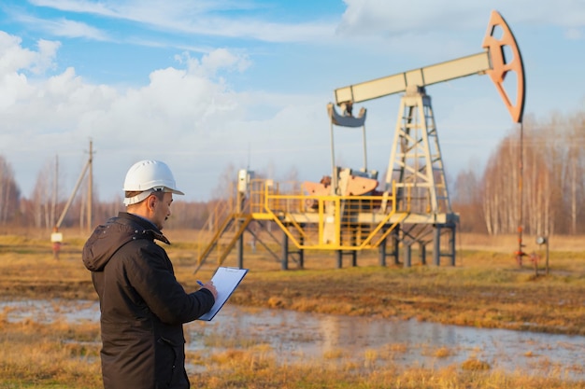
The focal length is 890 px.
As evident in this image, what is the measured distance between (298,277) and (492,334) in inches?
478

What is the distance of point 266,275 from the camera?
93.7 ft

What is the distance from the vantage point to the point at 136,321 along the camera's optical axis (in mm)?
4219

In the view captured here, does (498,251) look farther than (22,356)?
Yes

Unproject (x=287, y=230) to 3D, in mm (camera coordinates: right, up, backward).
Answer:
(-173, -1223, -29812)

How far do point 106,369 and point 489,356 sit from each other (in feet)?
31.4

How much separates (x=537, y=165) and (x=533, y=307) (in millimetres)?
58182

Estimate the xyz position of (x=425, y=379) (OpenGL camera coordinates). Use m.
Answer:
(1.47, -2.05, -9.82)

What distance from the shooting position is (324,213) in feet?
97.8

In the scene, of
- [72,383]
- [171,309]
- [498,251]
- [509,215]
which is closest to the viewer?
[171,309]

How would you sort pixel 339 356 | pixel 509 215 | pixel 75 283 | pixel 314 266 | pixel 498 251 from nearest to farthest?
1. pixel 339 356
2. pixel 75 283
3. pixel 314 266
4. pixel 498 251
5. pixel 509 215

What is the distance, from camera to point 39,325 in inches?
606

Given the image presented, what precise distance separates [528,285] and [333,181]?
7.72 metres

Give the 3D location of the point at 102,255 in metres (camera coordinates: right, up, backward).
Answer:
(-0.91, -0.29, -4.25)

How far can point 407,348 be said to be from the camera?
13.7 meters

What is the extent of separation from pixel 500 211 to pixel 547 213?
976 centimetres

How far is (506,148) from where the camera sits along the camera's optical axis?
255 ft

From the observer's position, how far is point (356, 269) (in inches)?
1116

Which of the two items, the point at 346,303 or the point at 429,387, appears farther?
the point at 346,303

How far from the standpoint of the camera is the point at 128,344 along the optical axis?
421 centimetres

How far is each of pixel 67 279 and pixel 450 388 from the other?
20.3 metres

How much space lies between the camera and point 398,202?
1185 inches

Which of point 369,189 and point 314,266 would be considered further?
point 314,266
